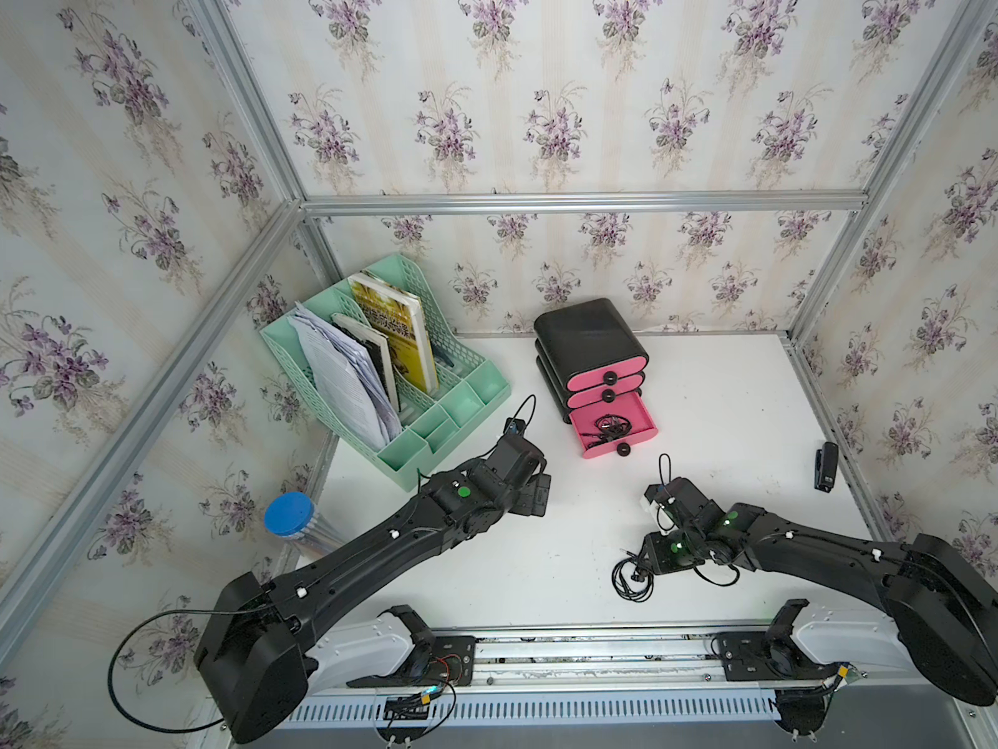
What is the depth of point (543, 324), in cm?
103.1
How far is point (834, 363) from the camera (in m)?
1.128
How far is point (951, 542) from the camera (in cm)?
80.0
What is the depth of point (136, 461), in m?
0.572
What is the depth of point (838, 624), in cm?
57.4
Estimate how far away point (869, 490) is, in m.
1.003
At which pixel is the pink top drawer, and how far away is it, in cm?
(584, 381), 92.9 cm
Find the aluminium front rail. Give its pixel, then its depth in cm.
(644, 686), 73.2 cm
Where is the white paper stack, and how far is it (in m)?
(355, 393), 0.862 m
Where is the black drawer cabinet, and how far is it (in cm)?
(572, 338), 99.7 cm
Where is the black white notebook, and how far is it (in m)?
(377, 344), 0.918 m
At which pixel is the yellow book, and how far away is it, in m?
(401, 314), 0.922 m
